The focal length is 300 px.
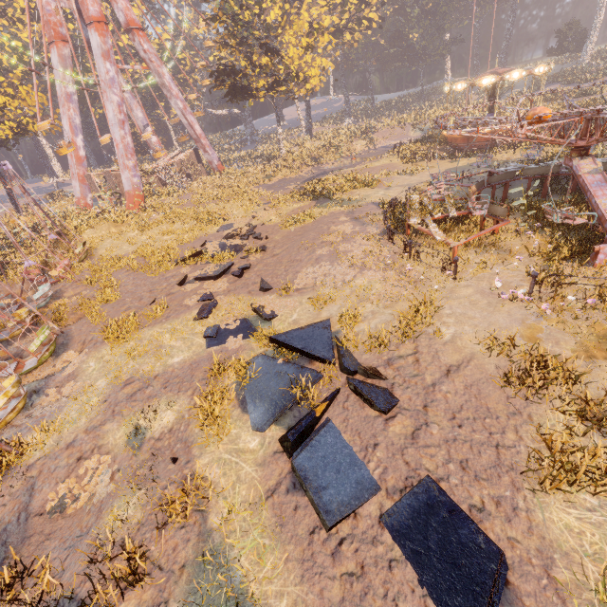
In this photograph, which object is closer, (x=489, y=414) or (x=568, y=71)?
(x=489, y=414)

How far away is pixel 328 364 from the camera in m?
7.62

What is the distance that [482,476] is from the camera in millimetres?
4965

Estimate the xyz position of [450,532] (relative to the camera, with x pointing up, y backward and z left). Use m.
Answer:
(-3.29, -4.36, -2.11)

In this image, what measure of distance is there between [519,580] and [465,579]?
2.17 feet

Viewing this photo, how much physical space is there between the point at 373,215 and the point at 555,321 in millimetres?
10339

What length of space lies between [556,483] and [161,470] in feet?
23.0

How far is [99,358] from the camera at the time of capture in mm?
10078

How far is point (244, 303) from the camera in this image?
36.7 feet

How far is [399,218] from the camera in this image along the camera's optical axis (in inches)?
546

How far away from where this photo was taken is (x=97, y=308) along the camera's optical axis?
12789 mm

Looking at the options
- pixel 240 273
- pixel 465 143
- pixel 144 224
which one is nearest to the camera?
pixel 240 273

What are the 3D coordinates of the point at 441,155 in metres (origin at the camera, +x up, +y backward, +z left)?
(12.81, -26.19, -11.91)

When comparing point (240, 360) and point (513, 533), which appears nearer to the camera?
point (513, 533)

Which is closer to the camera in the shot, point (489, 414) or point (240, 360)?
point (489, 414)

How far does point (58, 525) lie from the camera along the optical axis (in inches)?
235

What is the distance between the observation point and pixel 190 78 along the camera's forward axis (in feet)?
185

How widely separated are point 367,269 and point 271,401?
20.1 ft

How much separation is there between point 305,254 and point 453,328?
7431mm

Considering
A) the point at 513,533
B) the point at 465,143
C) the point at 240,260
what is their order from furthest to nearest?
the point at 465,143
the point at 240,260
the point at 513,533

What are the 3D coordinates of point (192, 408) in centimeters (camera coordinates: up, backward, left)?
(-257, -743, 273)

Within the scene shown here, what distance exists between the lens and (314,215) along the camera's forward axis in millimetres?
18828

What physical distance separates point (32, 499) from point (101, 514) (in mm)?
1763
